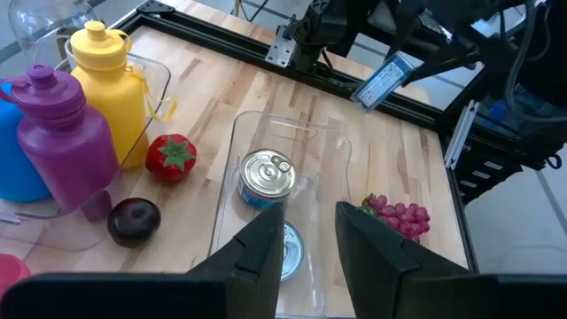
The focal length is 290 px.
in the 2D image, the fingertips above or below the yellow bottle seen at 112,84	below
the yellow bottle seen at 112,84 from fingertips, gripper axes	left 7.8 inches, up 1.2 inches, forward 8.7 inches
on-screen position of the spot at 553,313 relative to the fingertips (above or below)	below
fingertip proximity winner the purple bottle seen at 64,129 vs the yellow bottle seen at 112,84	purple bottle
